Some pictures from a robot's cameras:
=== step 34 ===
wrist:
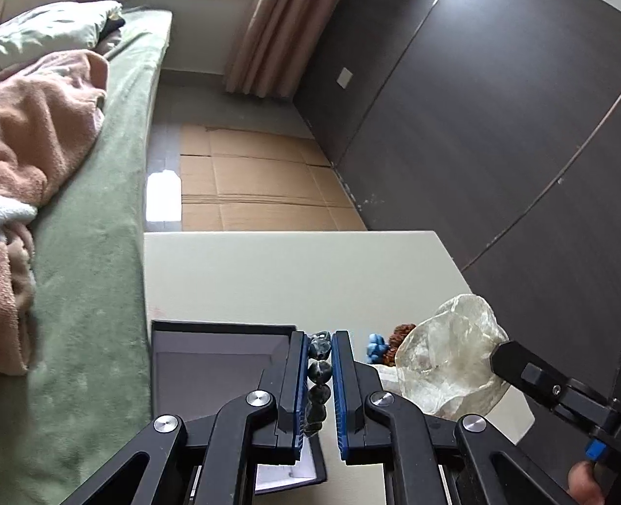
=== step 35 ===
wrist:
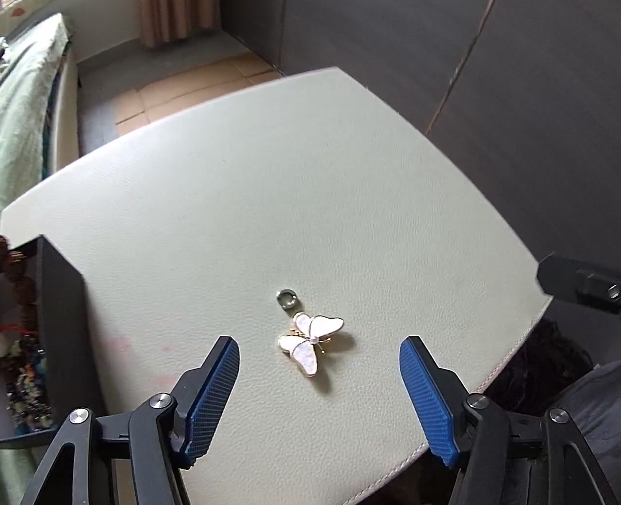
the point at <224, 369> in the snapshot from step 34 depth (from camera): 227mm
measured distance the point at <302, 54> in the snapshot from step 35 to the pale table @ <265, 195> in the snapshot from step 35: 970mm
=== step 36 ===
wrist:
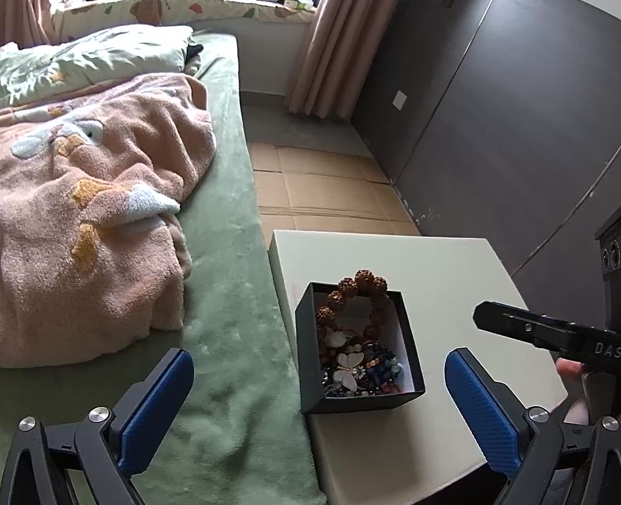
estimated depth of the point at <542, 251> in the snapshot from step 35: 520mm
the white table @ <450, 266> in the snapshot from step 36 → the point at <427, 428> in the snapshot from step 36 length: 283mm
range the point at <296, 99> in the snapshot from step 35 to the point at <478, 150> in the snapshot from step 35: 479mm
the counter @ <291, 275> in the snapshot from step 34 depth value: 323mm
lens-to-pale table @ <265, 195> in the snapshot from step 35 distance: 231mm
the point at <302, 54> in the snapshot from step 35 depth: 926mm
